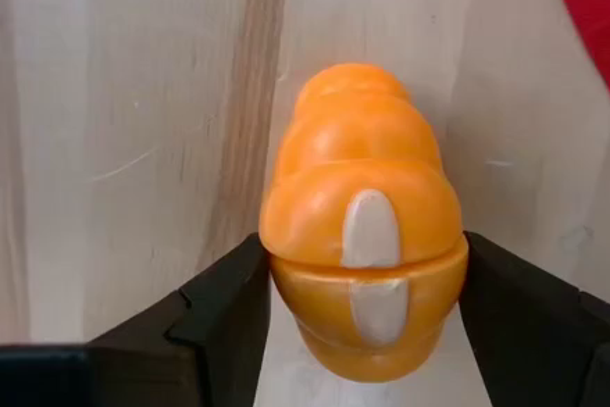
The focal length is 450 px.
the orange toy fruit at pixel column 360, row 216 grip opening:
3.8cm.
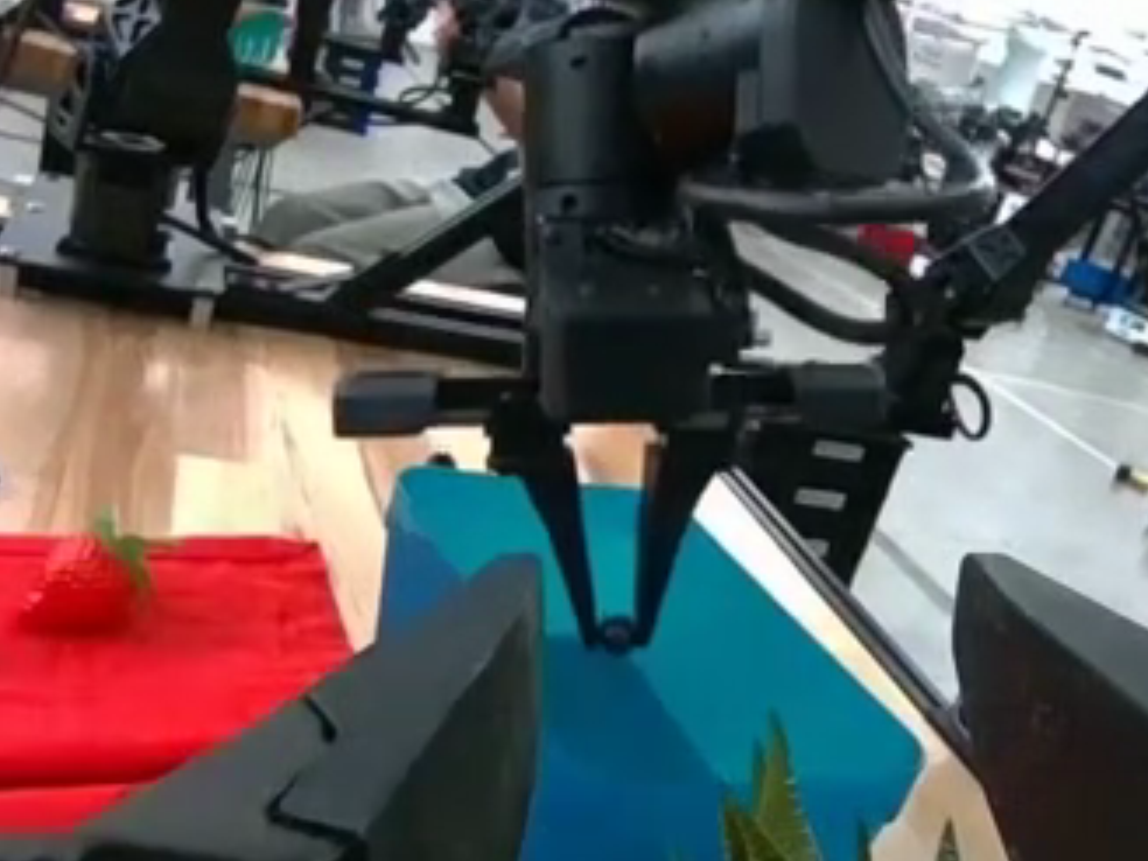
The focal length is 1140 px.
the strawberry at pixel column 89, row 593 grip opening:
3.3cm.
